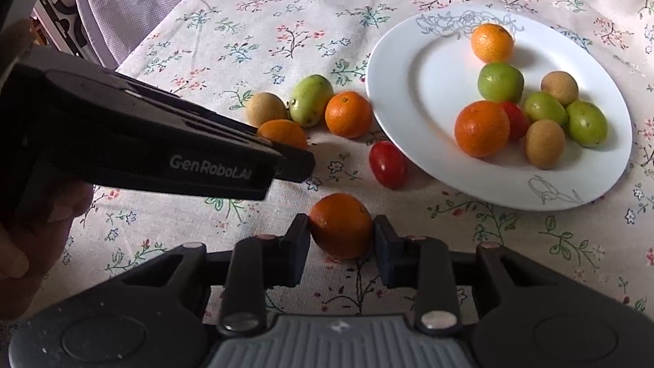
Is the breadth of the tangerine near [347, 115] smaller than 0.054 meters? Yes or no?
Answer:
Yes.
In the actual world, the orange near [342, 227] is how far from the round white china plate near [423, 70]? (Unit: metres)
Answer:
0.150 meters.
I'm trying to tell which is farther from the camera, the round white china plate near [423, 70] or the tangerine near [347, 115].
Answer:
The round white china plate.
